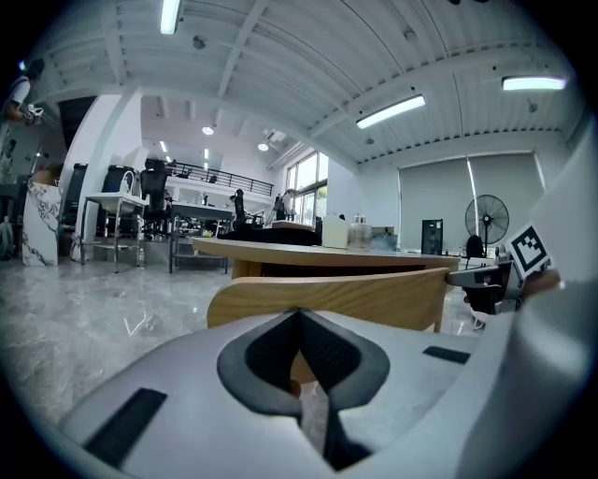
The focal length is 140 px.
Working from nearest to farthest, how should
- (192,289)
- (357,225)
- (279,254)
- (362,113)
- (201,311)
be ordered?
(279,254)
(357,225)
(201,311)
(192,289)
(362,113)

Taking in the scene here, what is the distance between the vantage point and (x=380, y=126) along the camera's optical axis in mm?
2227

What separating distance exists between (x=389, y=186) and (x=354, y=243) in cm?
390.1

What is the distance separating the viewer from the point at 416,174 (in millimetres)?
2783

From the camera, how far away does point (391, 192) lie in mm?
3203

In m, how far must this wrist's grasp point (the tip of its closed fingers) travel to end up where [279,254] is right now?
0.063

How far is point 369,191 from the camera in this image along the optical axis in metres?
3.670

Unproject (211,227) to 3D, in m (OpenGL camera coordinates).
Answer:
(-2.703, 0.361, -3.965)

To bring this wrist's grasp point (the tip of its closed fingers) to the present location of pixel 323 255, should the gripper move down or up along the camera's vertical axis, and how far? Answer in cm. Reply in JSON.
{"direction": "up", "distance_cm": 3.4}

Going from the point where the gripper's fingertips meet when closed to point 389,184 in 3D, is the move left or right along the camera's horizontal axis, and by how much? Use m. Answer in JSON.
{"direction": "right", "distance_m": 2.374}

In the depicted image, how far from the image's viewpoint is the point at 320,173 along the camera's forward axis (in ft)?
18.468

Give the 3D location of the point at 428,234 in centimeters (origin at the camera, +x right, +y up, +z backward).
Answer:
(238.2, 9.4, -207.0)

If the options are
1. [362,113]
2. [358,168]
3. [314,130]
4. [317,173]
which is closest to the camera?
[362,113]

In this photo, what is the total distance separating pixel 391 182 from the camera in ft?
10.486

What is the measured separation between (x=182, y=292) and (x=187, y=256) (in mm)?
695

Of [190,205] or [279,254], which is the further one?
[190,205]

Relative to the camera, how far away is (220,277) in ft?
4.797

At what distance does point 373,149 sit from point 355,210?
1.758m

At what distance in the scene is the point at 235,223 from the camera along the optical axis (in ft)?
9.083

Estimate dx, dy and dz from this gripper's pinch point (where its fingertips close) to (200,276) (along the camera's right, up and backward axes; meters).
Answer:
(-1.101, -0.358, -1.248)

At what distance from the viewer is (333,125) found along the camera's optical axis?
8.123ft

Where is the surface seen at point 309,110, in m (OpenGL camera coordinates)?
(0.202, 2.436, -2.128)

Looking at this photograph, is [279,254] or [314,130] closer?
[279,254]

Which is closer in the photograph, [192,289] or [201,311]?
[201,311]

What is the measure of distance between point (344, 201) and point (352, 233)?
4365 millimetres

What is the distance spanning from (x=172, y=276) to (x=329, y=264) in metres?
1.731

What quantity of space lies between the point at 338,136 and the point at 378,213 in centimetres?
220.2
